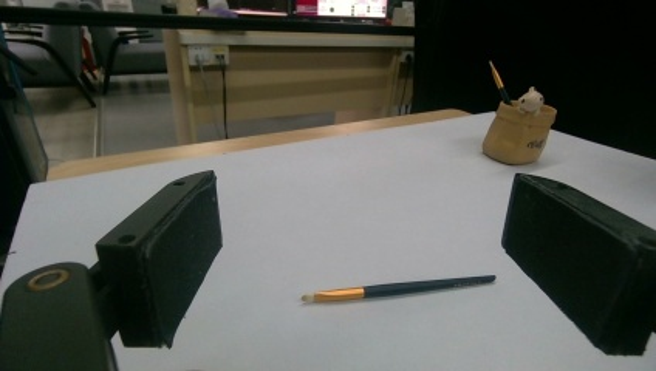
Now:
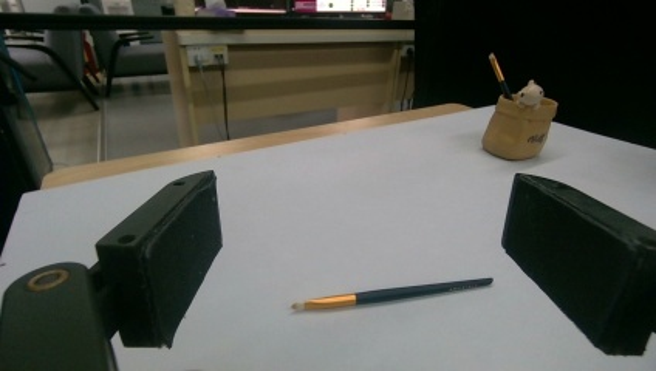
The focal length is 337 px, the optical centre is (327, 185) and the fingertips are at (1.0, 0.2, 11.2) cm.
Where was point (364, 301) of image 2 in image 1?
[372, 295]
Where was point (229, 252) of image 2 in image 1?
[231, 250]
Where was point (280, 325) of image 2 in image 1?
[290, 317]
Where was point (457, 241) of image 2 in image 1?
[459, 240]
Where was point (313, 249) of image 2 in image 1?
[319, 245]
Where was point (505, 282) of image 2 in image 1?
[507, 279]
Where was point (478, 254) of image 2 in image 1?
[480, 253]
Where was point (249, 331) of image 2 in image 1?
[259, 322]
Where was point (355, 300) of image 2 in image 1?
[363, 293]
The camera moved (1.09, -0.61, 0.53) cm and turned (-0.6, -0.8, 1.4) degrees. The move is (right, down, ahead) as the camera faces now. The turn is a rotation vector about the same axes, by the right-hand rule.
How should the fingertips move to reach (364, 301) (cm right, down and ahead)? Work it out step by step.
In image 1: (372, 295)
Lens distortion: small
Corrected for the turn = (372, 295) rotated by (0.6, 0.8, -1.4) degrees = (379, 290)
Shift in x = 379 − 364 = 15 px
Pixels from centre = 379 − 327 = 52 px
Depth = (focal length × move right − pixels from centre × move ahead) ÷ shift = (337 × 1.09 − 52 × 0.53) ÷ 15 = (367.33 − 27.56) ÷ 15 = 339.77 ÷ 15 = 22.7 cm
Right of the camera = (x − centre x) × depth ÷ focal length = (364 − 327) × 22.7 ÷ 337 = 2.5 cm
Down from the camera = (y − centre y) × depth ÷ focal length = (301 − 185) × 22.7 ÷ 337 = 7.8 cm
Offset = (right, down, depth) − fingertips = (2.5, 7.8, 22.7) − (1.0, 0.2, 11.2) = (1.5, 7.6, 11.5) cm
Would closing now pinch that exact spot? no
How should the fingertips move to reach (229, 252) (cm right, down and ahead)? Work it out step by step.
In image 1: (231, 250)
Lens distortion: small
Corrected for the turn = (231, 250) rotated by (0.6, 0.8, -1.4) degrees = (238, 248)
Shift in x = 238 − 229 = 9 px, too small to triangulate
Depth by eye ≈ 27.8 cm
Right of the camera = (x − centre x) × depth ÷ focal length = (229 − 327) × 27.8 ÷ 337 = -8.1 cm
Down from the camera = (y − centre y) × depth ÷ focal length = (252 − 185) × 27.8 ÷ 337 = 5.5 cm
Offset = (right, down, depth) − fingertips = (-8.1, 5.5, 27.8) − (1.0, 0.2, 11.2) = (-9.1, 5.3, 16.6) cm
Would closing now pinch that exact spot? no
